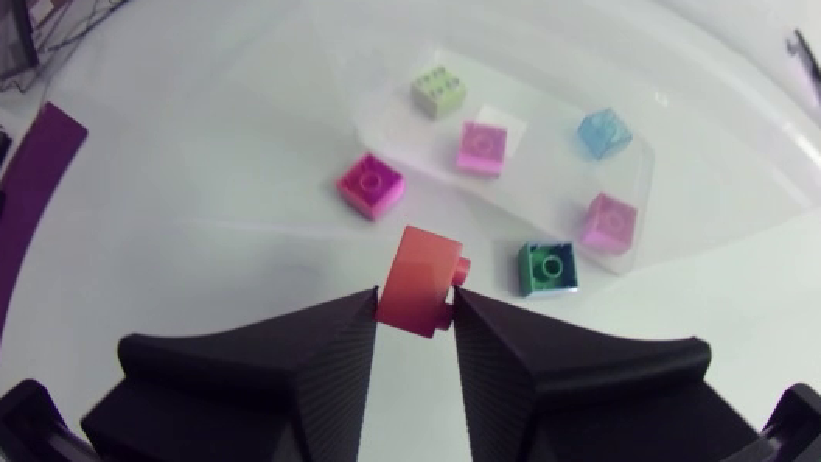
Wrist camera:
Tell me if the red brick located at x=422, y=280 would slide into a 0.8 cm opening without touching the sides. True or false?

False

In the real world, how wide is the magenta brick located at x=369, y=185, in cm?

About 3.6 cm

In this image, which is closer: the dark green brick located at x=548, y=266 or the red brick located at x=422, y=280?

The red brick

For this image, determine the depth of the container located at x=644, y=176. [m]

About 0.255 m

